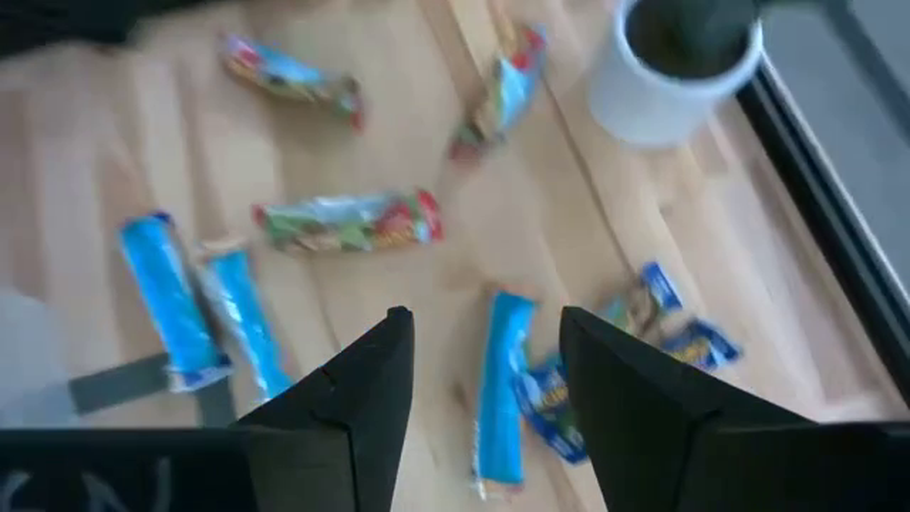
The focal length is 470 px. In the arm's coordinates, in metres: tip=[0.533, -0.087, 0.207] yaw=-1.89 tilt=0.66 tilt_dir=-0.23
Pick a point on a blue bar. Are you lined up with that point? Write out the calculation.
Blue bar: pixel (498, 391)
Where the gripper would land if lowered straight down: (488, 372)
Error right in the image ≈ 0.007 m
Error up in the image ≈ -0.011 m
Image right, in the arm's axes = (cos(yaw), sin(yaw)) = (cos(-1.89), sin(-1.89)) = (-0.314, -0.949)
Image up, in the arm's axes = (-sin(yaw), cos(yaw)) = (0.949, -0.314)
Move = error right * image right + error up * image up = 0.007 * (-0.314, -0.949) + (-0.011) * (0.949, -0.314) = (-0.013, -0.003) m
New position = tip + move = (0.533, -0.087) + (-0.013, -0.003) = (0.520, -0.090) m
Length of the move = sqrt((-0.013)^2 + (-0.003)^2) = 0.013 m
Lined up (within 0.02 m)? 0.013 < 0.02, so yes
